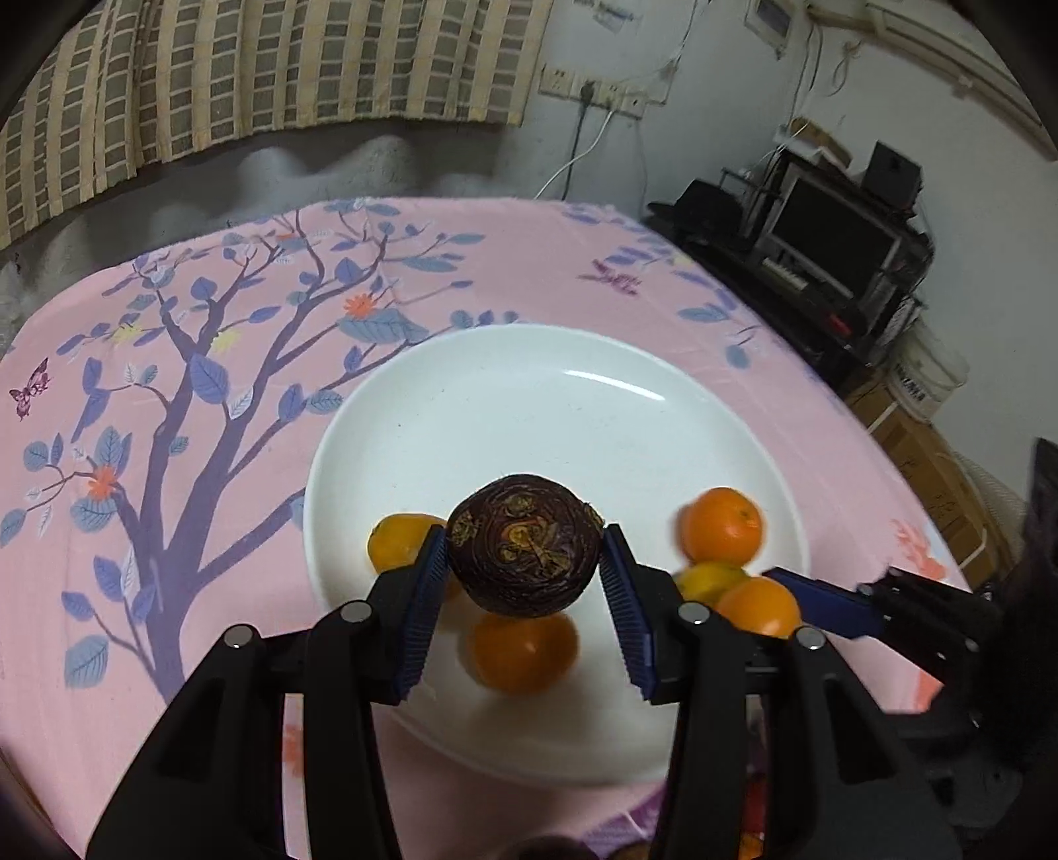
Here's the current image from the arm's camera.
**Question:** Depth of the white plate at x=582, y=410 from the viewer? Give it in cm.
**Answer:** About 25.5cm

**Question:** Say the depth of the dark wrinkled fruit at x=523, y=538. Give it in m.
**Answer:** About 0.105m

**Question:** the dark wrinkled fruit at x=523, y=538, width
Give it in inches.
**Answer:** About 1.7in

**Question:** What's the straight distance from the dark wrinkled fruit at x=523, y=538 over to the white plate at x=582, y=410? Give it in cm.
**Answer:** About 16.0cm

